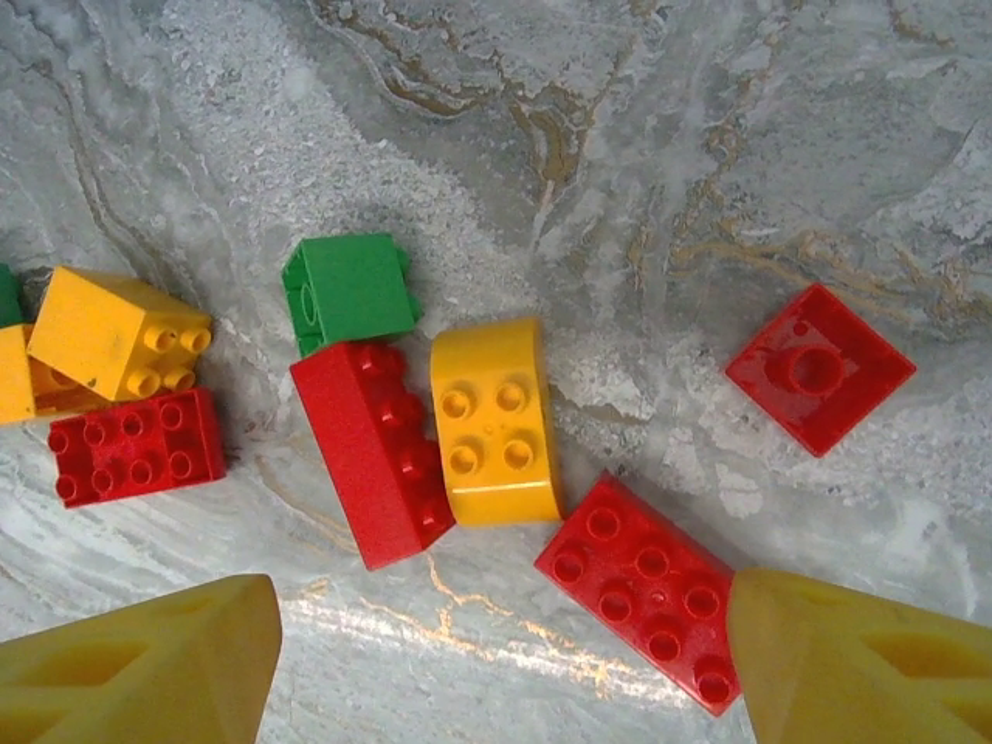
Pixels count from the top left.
- To push the green brick at pixel (346, 279) toward the gripper, which side of it should your hand go on, left or right, as seen from the camera?
- left
- Going by the picture, should the green brick at pixel (346, 279) be shifted right or left to make it less off-centre?
- right
- If a tape measure were stretched from the small red square at pixel (817, 368) to the yellow-orange lego at pixel (487, 368), which way would it unroll in the image, right or left?
- left
- Scanning the picture left to right like English text, which would you reach first, the small red square at pixel (817, 368) or the yellow-orange lego at pixel (487, 368)?
- the yellow-orange lego
